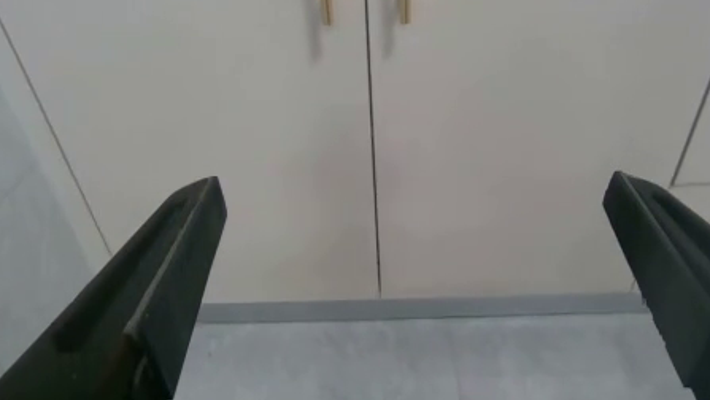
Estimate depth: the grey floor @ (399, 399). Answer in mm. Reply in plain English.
From where the picture was taken, the grey floor @ (399, 399) is about 804 mm away.

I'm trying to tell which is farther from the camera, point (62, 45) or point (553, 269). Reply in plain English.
Of point (62, 45) and point (553, 269), the one with the larger depth is point (553, 269).

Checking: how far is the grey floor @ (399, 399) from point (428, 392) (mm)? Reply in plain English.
A string stretched from the grey floor @ (399, 399) to point (428, 392) would measure 47 mm.

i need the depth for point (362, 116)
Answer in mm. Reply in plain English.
The distance between the lens and point (362, 116) is 638 mm.

